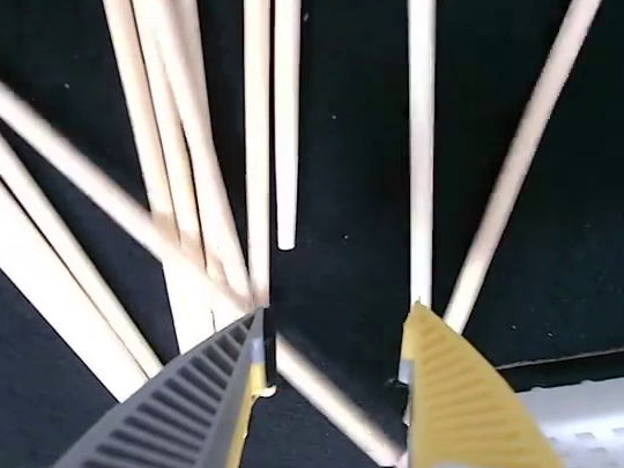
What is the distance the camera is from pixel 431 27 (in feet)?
0.41

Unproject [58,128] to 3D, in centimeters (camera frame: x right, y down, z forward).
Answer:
(-6.5, -2.7, 13.4)

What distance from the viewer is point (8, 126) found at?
0.13 metres

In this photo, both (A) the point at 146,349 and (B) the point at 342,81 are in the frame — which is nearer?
(B) the point at 342,81

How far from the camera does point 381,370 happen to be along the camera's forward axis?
17.1 cm

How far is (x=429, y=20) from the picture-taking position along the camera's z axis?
0.12 meters

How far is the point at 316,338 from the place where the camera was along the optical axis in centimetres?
16.5

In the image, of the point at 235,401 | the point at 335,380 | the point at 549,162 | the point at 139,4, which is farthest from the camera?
the point at 335,380

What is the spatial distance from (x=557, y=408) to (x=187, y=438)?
12.5 cm

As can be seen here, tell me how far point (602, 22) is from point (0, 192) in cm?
15.7

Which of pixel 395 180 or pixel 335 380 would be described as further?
pixel 335 380

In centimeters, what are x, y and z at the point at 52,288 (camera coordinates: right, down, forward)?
(-7.6, 1.6, 15.1)

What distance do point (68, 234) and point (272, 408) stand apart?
0.283 ft

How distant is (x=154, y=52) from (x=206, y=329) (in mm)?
80

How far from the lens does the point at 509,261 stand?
0.15 meters

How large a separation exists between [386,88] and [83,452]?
102mm

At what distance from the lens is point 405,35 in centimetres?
12.7

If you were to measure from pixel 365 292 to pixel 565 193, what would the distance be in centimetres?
6.1

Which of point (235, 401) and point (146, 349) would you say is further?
point (146, 349)

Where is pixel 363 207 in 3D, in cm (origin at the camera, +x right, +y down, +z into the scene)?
(1.4, -0.7, 14.6)

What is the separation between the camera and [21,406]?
0.572 ft

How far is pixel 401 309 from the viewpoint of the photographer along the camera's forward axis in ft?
0.53

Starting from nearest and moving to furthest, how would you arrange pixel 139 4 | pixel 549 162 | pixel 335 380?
pixel 139 4 < pixel 549 162 < pixel 335 380
